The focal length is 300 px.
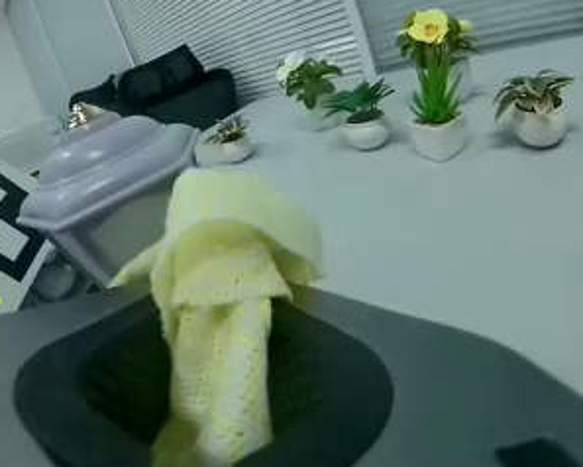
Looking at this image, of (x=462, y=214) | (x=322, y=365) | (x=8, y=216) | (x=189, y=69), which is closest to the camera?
(x=322, y=365)

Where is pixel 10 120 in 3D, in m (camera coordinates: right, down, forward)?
(-3.003, -1.006, 2.124)

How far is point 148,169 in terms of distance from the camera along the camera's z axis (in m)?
0.085

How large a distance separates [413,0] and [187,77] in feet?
2.545

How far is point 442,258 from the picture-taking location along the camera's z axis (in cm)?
24.7

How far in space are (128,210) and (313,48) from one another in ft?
2.928

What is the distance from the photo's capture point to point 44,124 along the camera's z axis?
3.734ft

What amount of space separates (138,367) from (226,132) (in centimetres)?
46.8

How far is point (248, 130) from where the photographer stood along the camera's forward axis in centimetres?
67.0

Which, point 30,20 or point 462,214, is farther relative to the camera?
point 30,20

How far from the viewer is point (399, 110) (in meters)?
0.499

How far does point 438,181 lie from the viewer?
1.050 feet

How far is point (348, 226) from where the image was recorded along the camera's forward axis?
1.013 feet

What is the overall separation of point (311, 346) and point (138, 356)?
0.163 ft

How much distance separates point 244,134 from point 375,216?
0.300 m

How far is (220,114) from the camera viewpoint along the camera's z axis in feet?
3.041

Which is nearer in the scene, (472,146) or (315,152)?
(472,146)

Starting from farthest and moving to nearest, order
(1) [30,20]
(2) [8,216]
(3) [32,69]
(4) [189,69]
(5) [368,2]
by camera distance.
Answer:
1. (3) [32,69]
2. (1) [30,20]
3. (4) [189,69]
4. (5) [368,2]
5. (2) [8,216]

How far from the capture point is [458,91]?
1.406 feet

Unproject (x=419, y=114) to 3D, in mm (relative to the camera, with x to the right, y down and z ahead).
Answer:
(155, -127, 330)

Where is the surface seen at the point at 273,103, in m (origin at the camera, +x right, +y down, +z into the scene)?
(-0.041, -0.381, 0.829)

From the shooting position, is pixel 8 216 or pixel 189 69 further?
pixel 189 69

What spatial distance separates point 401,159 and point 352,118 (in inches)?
3.62
